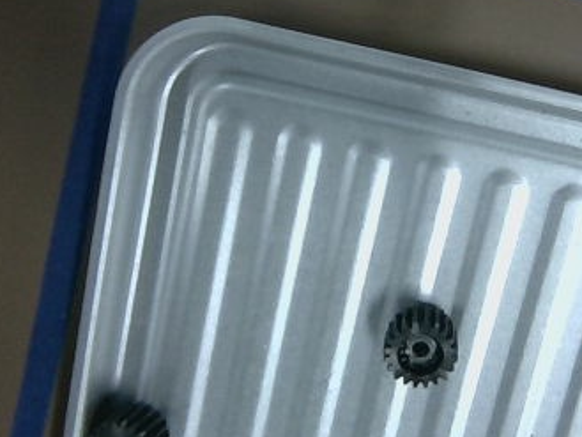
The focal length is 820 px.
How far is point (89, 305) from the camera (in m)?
0.237
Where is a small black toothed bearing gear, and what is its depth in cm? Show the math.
Position in the image: (421, 352)
Edge pixels: (421, 303), (421, 384)
Size in the image = 384 − 303 = 81 px
True size ≈ 2.3 cm
Distance = focal length × true size / size in the image = 820 × 2.3 / 81 = 23.3 cm
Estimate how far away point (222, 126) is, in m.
0.230
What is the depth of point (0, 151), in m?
0.236
